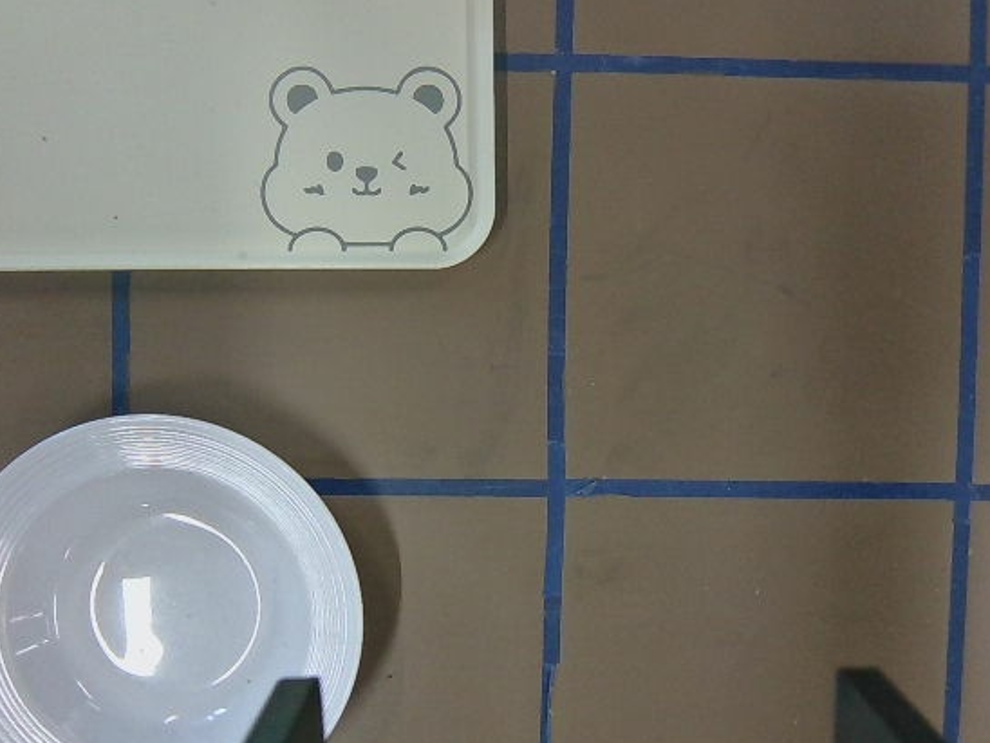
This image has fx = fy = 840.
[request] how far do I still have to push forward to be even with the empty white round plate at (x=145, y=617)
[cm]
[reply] Depth-wise, along the approach, the empty white round plate at (x=145, y=617) lies in front of the fingers by 30.4 centimetres.
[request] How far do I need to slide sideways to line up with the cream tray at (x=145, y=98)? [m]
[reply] The left/right gap between the gripper fingers and the cream tray at (x=145, y=98) measures 0.215 metres left.
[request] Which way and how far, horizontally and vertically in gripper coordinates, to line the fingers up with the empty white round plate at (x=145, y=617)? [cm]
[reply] The in-plane displacement from the gripper axis to the empty white round plate at (x=145, y=617) amounts to 22.0 centimetres left and 10.6 centimetres down.
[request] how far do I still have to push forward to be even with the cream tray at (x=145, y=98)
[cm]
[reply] The approach-axis offset between the TCP and the cream tray at (x=145, y=98) is 32.4 centimetres.
